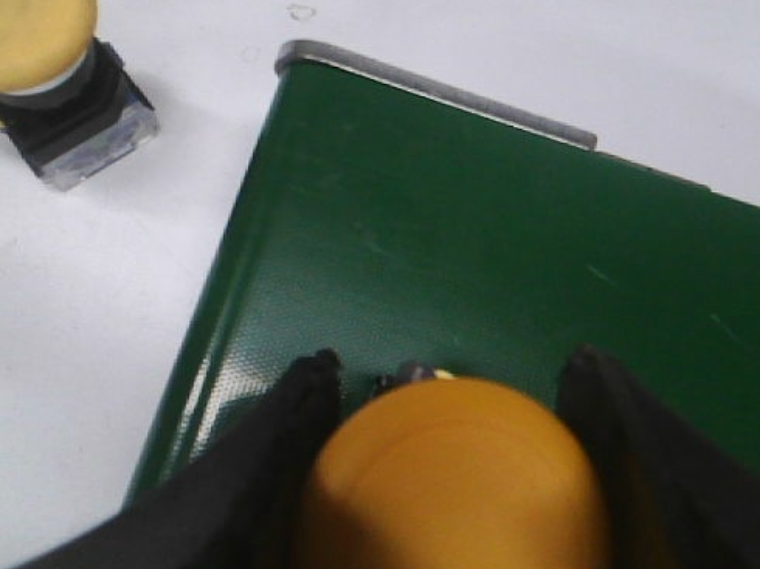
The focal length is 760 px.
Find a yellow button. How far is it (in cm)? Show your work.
Location: (449, 515)
Opposite edges: (303, 508), (604, 508)
Apparent size = 604 - 303 = 301 px
Real size ≈ 3.9 cm
Distance from the camera = focal length * real size / apparent size = 760 * 3.9 / 301 = 9.8 cm
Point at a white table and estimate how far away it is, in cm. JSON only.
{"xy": [135, 281], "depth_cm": 22.9}
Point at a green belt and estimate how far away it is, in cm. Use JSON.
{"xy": [571, 313], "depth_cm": 17.9}
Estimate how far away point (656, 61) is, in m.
0.283
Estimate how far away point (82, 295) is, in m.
0.225
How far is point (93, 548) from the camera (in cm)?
7.1
